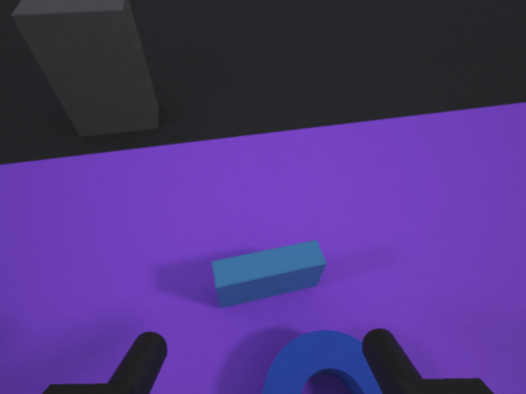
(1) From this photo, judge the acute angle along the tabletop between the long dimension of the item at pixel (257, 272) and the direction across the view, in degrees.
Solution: 14°
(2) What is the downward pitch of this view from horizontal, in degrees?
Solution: 52°
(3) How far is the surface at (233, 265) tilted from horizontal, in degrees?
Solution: 0°
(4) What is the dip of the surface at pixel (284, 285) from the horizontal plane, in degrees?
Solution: 90°
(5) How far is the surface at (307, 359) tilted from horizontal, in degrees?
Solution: 0°
